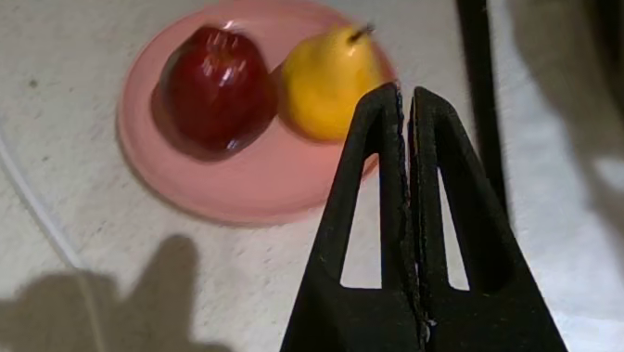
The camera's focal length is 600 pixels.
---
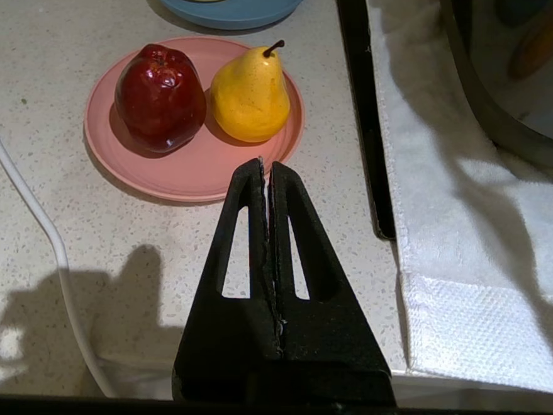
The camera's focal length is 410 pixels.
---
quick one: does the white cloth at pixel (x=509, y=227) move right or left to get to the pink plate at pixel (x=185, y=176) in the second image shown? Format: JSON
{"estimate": "left"}
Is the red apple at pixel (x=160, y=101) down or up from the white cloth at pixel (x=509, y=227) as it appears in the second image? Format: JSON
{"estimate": "up"}
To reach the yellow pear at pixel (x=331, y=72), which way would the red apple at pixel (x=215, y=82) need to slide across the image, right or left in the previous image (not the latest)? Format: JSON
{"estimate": "right"}
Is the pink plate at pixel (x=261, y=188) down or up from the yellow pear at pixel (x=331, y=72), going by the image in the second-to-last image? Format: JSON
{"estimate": "down"}
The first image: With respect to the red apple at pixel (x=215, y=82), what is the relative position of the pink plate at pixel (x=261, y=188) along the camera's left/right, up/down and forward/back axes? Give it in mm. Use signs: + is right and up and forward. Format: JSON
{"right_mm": 20, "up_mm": -62, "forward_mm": 46}
